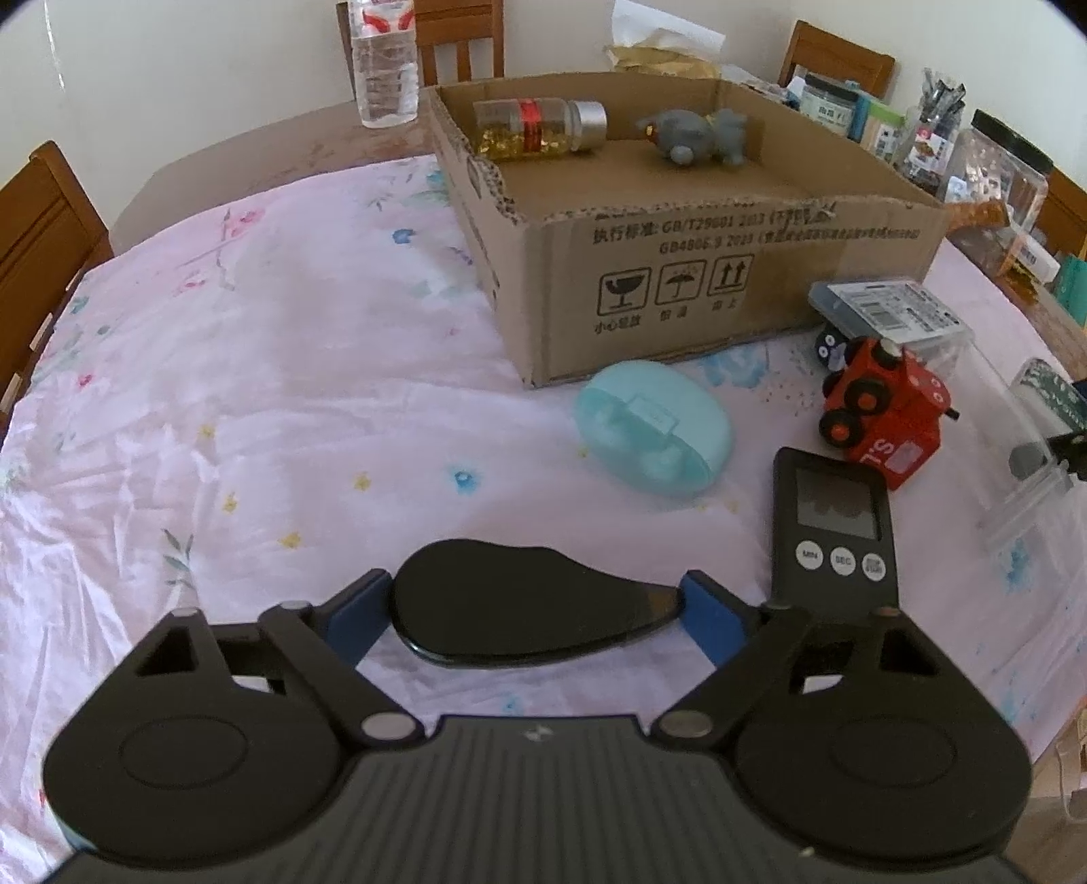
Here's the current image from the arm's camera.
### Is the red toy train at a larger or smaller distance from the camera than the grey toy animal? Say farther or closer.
Closer

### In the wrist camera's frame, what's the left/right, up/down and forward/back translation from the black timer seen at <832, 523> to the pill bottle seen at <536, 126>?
Left: 0.107 m, up: 0.241 m and forward: 0.124 m

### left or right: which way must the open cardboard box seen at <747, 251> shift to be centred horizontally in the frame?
Left

